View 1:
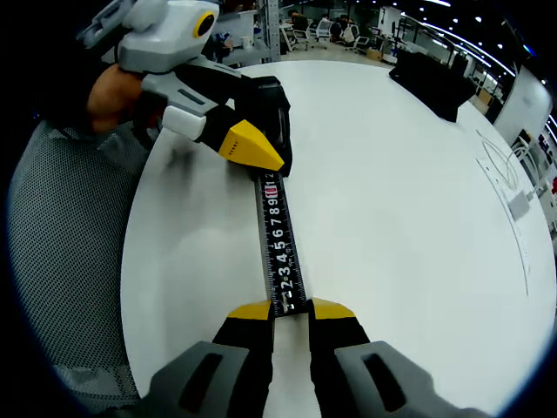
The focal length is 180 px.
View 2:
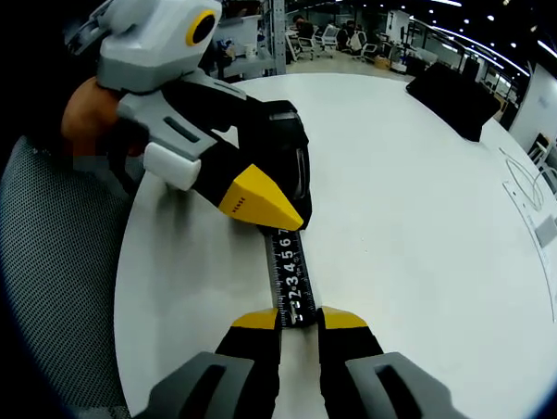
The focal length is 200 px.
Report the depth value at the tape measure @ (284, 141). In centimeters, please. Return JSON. {"estimate_cm": 11.2}
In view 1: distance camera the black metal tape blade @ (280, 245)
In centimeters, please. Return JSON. {"estimate_cm": 13.1}
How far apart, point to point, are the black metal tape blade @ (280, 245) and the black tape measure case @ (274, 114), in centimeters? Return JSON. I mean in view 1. {"estimate_cm": 10.0}
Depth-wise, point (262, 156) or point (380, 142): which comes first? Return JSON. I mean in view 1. {"estimate": "point (262, 156)"}
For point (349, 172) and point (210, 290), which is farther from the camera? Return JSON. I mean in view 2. {"estimate": "point (349, 172)"}
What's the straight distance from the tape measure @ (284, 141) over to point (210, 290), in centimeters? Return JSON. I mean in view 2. {"estimate_cm": 11.7}
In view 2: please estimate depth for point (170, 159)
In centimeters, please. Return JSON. {"estimate_cm": 8.9}
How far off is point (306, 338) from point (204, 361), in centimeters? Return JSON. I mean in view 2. {"estimate_cm": 7.8}
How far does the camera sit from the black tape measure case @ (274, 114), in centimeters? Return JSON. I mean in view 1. {"estimate_cm": 12.8}
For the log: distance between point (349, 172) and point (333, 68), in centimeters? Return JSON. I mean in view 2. {"estimate_cm": 362.4}
